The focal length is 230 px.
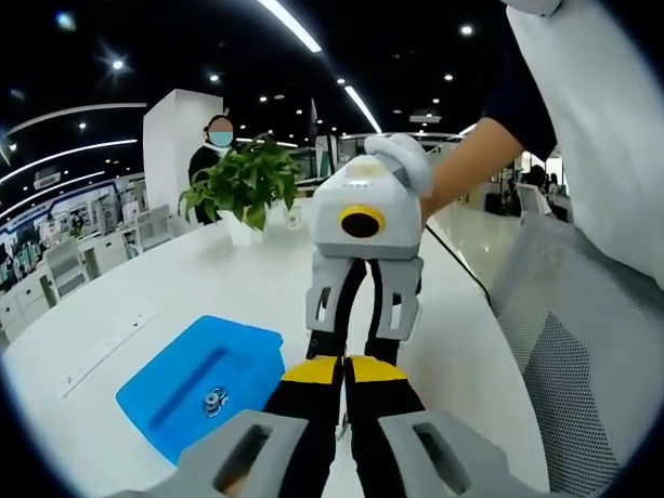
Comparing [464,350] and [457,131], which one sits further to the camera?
[457,131]

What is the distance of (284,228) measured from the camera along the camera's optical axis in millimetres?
869

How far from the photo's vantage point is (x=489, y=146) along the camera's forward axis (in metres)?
0.204

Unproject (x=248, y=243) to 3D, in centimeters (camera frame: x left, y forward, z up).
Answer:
(26.5, 69.3, 2.0)

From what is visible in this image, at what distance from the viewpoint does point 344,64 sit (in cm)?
288.0

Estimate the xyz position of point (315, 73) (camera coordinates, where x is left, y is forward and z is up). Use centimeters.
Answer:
(31.4, 306.0, 301.4)

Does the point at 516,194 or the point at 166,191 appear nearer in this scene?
the point at 166,191

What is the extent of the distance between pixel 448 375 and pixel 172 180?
3426 millimetres

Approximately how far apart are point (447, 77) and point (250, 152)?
4.539m

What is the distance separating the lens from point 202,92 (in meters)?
2.552

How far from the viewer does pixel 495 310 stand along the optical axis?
294mm

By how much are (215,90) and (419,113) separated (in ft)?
15.182

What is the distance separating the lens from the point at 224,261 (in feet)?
1.899

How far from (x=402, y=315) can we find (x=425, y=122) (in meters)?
6.294

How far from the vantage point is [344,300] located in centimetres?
16.6

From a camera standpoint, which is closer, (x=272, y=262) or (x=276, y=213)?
(x=272, y=262)

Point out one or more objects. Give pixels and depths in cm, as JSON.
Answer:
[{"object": "potted plant", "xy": [245, 183], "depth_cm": 54.2}]

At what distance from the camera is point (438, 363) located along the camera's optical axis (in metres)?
0.212
